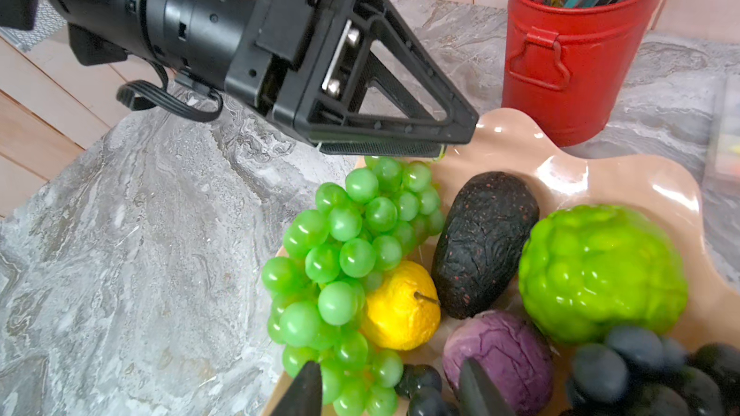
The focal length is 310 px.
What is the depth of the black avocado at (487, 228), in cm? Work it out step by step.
True span: about 8.9 cm
Edges: (451, 316), (510, 174)
Span in pixels = sqrt((510 - 451)^2 + (316 - 174)^2) = 154 px
Distance = focal length * true span / span in pixels = 310 * 8.9 / 154 = 17.9 cm
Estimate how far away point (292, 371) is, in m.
0.165
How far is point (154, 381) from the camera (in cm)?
25.3
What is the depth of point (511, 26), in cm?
22.6
